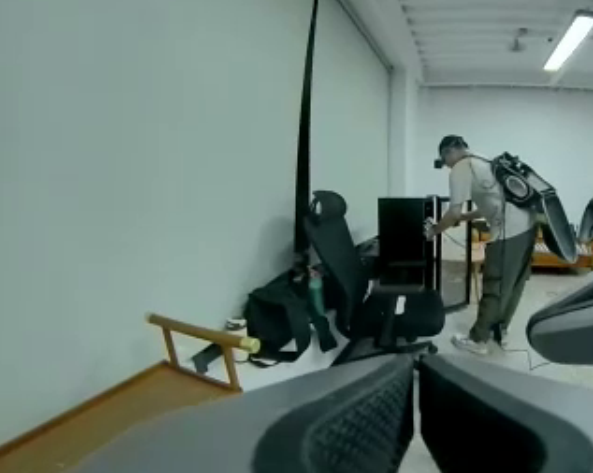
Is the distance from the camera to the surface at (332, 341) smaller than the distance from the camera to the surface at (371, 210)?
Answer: yep
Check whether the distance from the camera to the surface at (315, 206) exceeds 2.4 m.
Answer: nope
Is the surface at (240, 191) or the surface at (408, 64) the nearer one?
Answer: the surface at (240, 191)
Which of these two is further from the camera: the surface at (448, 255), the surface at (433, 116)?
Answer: the surface at (433, 116)
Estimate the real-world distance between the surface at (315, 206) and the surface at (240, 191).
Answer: approx. 0.44 m
